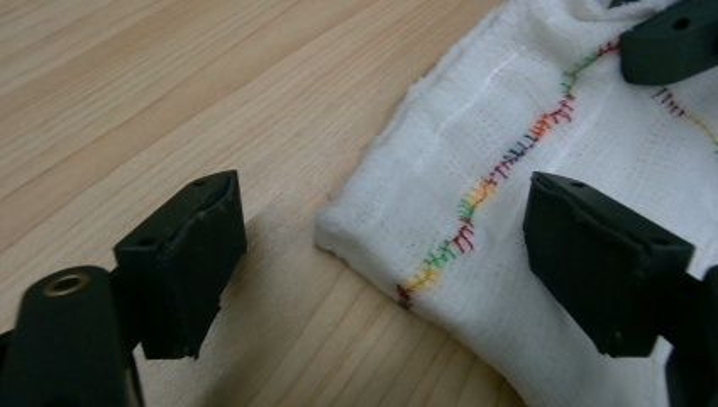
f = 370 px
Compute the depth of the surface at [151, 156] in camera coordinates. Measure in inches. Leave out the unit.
4.3
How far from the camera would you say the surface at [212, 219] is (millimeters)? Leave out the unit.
74
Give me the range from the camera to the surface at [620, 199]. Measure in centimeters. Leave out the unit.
9.7
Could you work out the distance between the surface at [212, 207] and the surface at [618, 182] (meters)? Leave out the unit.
0.103
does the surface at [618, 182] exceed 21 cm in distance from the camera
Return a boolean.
false
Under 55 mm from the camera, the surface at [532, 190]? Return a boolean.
false
